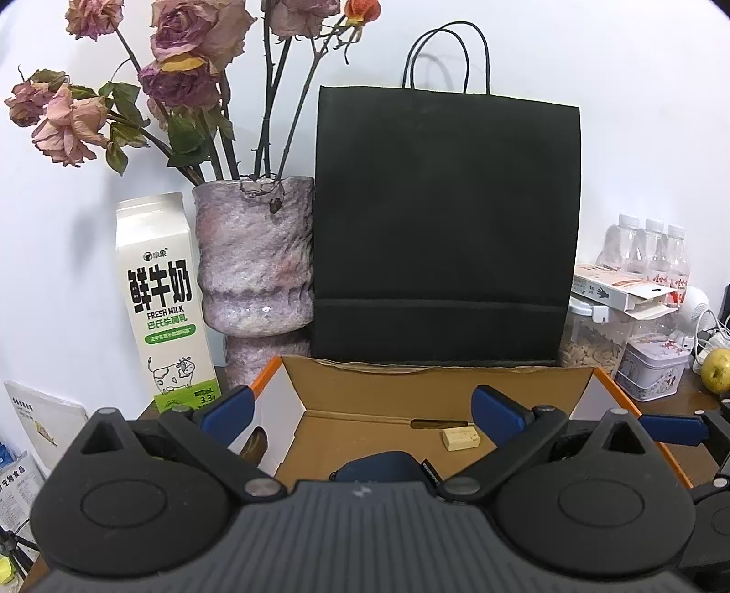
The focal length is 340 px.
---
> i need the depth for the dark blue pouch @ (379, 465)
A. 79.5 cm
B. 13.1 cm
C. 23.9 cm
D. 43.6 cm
C
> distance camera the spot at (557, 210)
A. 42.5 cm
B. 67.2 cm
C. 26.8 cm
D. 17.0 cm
C
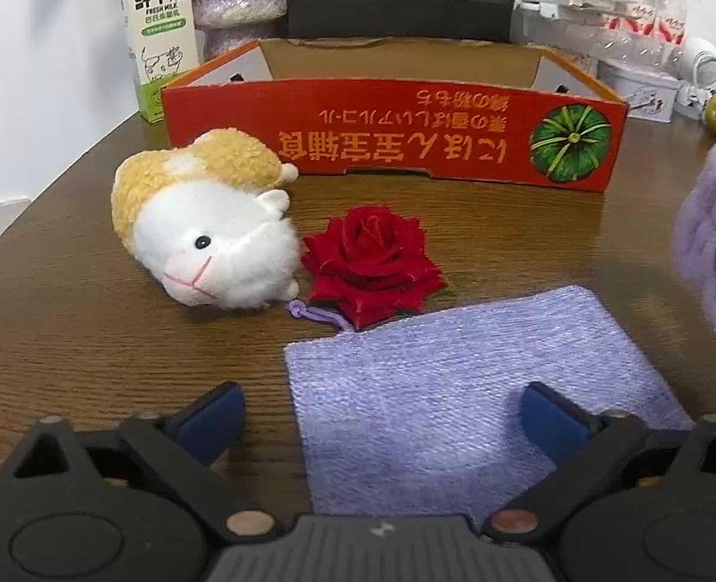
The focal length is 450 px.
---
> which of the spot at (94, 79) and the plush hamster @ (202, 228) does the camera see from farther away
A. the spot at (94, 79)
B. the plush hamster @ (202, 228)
A
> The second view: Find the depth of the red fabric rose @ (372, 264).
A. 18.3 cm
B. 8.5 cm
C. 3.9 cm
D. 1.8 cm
A
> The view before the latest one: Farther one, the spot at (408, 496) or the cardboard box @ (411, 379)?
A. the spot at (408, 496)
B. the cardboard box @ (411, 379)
B
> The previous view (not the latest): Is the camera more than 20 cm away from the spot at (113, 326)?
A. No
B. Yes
B
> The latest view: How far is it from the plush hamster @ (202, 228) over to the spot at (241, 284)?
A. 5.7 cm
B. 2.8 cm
B
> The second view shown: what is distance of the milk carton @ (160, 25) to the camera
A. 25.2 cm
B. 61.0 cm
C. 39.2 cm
C
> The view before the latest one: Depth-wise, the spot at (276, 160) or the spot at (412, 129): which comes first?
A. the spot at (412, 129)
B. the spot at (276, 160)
A
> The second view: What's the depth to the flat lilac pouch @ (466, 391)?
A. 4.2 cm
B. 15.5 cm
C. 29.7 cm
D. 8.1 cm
B
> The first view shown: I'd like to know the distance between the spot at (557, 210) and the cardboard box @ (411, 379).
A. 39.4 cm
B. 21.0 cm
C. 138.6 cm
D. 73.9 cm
B
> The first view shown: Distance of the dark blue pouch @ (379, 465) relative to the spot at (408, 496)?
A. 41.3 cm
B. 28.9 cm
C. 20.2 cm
C
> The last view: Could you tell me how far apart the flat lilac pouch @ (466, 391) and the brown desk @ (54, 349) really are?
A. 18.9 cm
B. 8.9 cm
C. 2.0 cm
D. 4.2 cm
A
